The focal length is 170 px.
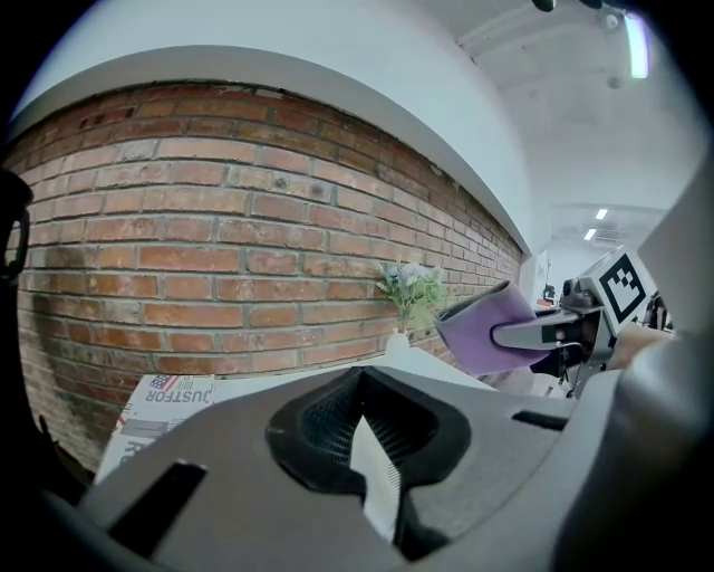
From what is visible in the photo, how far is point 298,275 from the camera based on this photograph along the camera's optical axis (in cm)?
37.1

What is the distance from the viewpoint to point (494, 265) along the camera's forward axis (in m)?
1.02

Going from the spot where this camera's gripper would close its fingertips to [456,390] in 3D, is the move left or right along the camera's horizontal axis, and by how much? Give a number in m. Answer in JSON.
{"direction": "right", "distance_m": 0.042}

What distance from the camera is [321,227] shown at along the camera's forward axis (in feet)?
1.25

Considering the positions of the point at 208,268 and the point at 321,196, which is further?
the point at 321,196

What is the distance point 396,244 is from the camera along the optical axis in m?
0.51

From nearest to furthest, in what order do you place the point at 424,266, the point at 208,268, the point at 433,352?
1. the point at 208,268
2. the point at 424,266
3. the point at 433,352

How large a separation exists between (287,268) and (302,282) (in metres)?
0.05

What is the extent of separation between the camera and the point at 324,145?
13.65 inches

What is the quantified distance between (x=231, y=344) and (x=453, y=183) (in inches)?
38.49

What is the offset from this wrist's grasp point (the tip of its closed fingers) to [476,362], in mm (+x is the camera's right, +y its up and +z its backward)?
(150, -50, -76)

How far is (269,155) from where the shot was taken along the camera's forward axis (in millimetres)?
292

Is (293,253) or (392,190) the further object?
(392,190)

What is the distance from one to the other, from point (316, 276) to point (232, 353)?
0.27 m

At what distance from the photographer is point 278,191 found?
0.32 m

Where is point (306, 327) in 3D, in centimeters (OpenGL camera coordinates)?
(-12.8, -10.5, -39.6)

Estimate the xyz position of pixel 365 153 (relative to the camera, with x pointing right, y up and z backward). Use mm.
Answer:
(19, 372, -406)

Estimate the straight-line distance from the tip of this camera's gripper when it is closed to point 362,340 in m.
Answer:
0.40

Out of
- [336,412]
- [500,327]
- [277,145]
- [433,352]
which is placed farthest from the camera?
[433,352]

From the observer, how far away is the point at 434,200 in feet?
1.89

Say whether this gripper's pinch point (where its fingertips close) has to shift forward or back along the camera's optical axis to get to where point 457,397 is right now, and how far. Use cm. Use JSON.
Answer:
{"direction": "back", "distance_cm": 4.6}

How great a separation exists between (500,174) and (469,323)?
991mm

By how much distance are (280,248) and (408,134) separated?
0.47 metres

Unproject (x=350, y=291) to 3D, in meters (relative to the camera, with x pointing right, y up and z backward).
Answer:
(-0.021, -0.016, -0.447)

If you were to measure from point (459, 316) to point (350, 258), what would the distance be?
301 millimetres

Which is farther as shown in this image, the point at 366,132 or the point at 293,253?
the point at 366,132

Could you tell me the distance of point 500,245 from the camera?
105.5 cm
